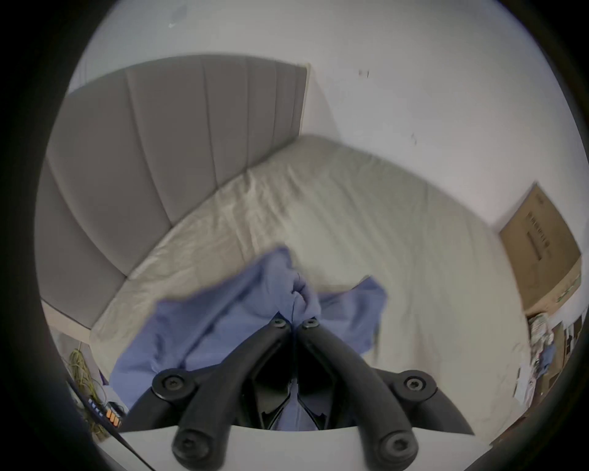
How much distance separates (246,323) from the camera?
0.758 feet

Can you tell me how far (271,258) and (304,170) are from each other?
36.8 cm

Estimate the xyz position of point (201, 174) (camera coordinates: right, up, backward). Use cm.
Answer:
(-22.7, 15.1, -36.9)

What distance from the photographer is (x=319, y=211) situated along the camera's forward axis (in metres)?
0.428

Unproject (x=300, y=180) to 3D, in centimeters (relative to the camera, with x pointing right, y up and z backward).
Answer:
(1.6, 16.9, -51.1)

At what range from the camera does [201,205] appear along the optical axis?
39.0 centimetres

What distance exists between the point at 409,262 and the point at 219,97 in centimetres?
59.7

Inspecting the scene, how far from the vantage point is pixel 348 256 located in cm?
35.2

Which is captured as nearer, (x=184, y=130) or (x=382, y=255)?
(x=184, y=130)

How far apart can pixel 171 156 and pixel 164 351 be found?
0.348m

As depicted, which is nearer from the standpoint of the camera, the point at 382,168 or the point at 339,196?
the point at 339,196

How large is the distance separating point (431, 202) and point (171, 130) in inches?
35.81

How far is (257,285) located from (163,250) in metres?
0.218

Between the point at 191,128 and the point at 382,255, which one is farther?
the point at 382,255

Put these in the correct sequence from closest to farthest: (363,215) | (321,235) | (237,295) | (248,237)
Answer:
(237,295) < (248,237) < (321,235) < (363,215)

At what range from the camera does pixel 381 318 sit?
0.890 feet

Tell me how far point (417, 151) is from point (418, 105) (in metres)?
0.244

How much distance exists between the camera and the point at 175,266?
278 mm

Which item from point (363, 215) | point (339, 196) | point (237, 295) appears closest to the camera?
point (237, 295)

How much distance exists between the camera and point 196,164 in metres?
0.340

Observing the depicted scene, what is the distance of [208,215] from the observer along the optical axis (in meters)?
0.371

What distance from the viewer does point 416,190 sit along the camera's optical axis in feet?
2.107

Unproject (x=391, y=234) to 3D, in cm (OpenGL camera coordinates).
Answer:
(26.0, 0.5, -42.1)
